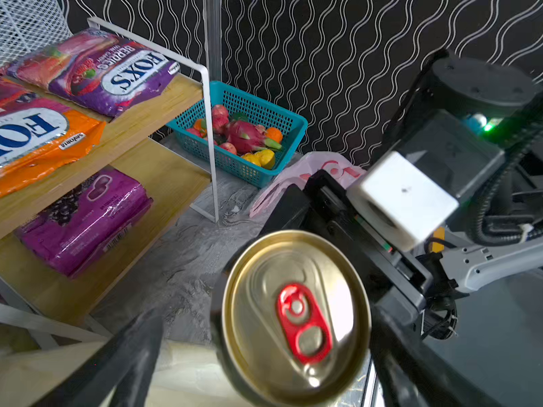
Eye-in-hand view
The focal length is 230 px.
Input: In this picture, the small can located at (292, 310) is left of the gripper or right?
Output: right
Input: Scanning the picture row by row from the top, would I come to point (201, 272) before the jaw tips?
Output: Yes.
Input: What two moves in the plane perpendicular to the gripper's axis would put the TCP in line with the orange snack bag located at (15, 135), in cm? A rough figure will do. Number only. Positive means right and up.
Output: -19, 4
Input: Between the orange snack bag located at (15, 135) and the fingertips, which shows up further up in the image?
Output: The orange snack bag located at (15, 135).
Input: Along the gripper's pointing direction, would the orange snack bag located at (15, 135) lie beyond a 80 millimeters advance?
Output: Yes.
